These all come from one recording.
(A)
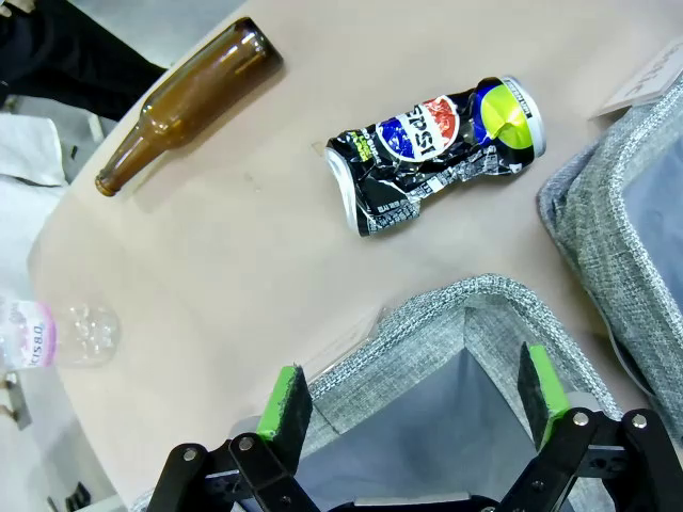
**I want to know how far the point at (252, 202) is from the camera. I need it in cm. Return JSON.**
{"estimate_cm": 28.1}

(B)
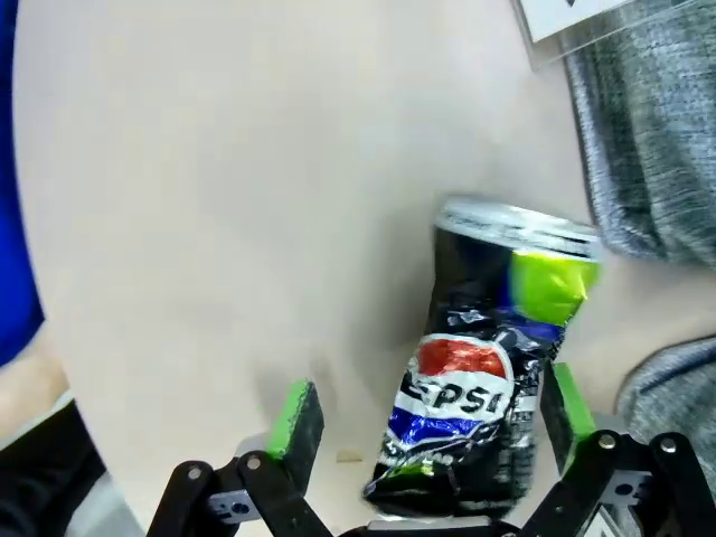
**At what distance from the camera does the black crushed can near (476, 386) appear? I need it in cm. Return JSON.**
{"estimate_cm": 12.1}

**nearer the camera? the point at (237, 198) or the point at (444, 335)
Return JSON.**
{"estimate": "point at (444, 335)"}

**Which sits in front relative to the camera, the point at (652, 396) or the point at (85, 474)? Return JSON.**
{"estimate": "point at (652, 396)"}

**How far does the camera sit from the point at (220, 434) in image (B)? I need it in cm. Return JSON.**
{"estimate_cm": 19.8}

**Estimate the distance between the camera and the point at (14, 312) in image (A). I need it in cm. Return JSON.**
{"estimate_cm": 21.9}

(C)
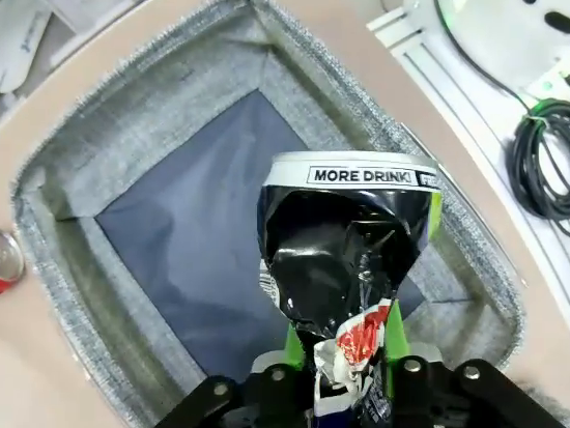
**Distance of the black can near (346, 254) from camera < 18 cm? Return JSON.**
{"estimate": true}

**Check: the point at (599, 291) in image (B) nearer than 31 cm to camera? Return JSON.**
{"estimate": true}

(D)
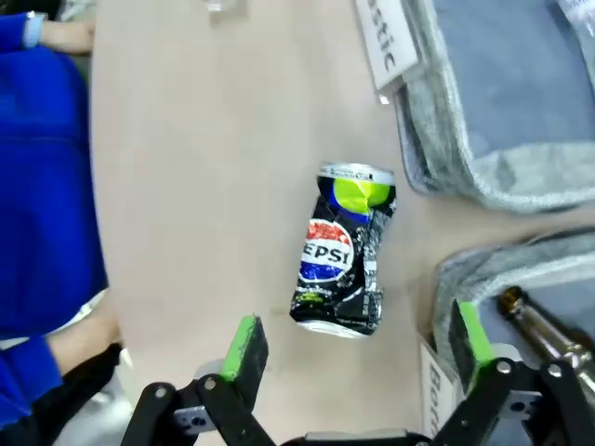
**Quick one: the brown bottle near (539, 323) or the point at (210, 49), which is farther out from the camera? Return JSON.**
{"estimate": "point at (210, 49)"}

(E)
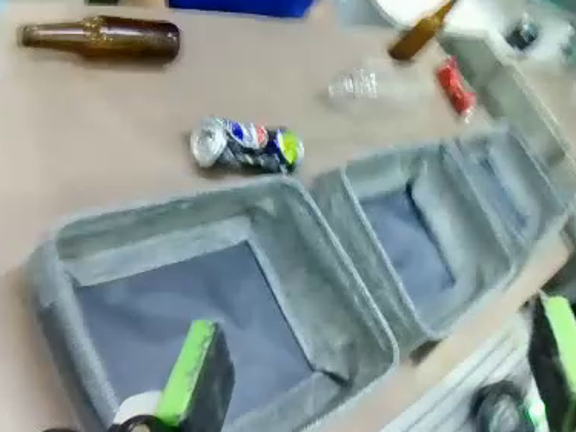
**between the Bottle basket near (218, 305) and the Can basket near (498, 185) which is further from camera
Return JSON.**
{"estimate": "Can basket"}

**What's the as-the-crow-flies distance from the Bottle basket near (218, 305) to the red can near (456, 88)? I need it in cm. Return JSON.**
{"estimate_cm": 78.8}

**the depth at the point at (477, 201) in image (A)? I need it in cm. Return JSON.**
{"estimate_cm": 23.5}

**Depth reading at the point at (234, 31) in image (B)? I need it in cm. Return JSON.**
{"estimate_cm": 15.0}

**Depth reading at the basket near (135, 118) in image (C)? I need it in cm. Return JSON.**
{"estimate_cm": 24.8}

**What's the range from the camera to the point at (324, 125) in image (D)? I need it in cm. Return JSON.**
{"estimate_cm": 26.2}

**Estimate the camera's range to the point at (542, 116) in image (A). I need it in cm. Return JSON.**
{"estimate_cm": 22.7}

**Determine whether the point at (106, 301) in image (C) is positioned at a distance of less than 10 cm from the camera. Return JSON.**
{"estimate": false}

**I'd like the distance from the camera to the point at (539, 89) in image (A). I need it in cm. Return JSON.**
{"estimate_cm": 22.9}

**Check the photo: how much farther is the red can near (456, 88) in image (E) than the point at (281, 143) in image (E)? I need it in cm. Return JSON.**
{"estimate_cm": 46.1}

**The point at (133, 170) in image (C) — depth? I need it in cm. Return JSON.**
{"estimate_cm": 26.4}

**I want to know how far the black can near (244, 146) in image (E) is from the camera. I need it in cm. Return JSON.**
{"estimate_cm": 61.7}

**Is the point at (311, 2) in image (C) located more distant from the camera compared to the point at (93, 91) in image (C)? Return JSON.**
{"estimate": true}

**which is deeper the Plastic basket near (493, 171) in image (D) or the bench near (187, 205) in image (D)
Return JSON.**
{"estimate": "bench"}

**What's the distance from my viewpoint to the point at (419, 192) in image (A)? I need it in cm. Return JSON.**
{"estimate_cm": 21.2}

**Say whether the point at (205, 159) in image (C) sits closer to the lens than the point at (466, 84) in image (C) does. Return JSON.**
{"estimate": true}

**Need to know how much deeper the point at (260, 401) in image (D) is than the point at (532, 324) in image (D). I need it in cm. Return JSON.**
{"estimate_cm": 10.3}

